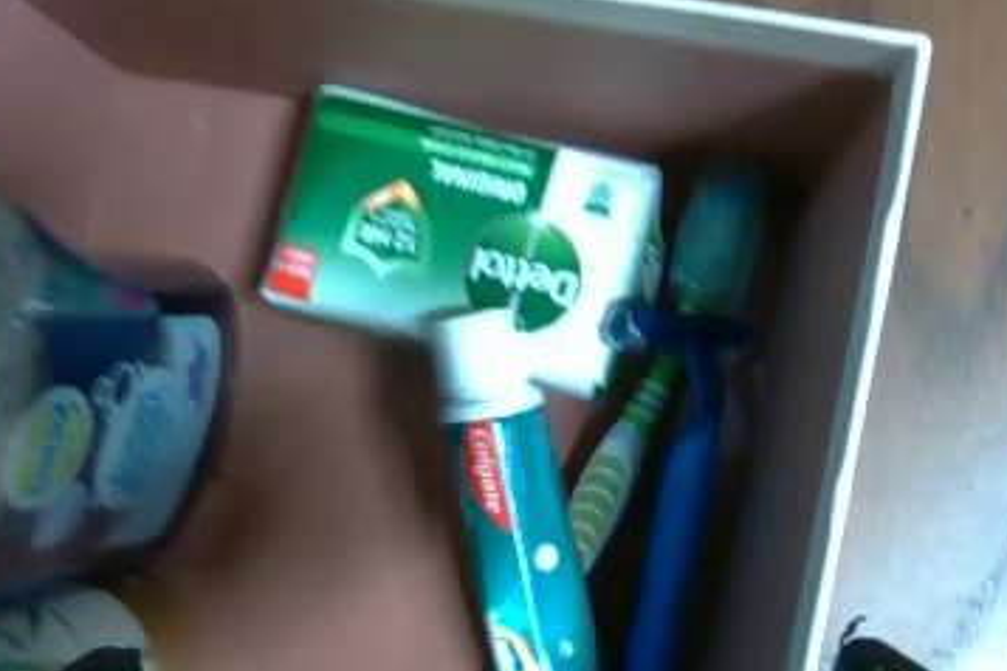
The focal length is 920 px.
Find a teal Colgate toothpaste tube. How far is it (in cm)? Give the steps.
Location: (511, 494)
Edge pixels: (483, 606), (585, 586)
Span in pixels = sqrt((585 - 483)**2 + (606 - 586)**2) = 104 px
Physical span ~ 2.3 cm
Depth = focal length * physical span / span in pixels = 920 * 2.3 / 104 = 20.3 cm
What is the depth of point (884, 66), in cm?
15.0
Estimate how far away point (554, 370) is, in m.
0.21
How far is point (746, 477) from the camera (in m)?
0.22
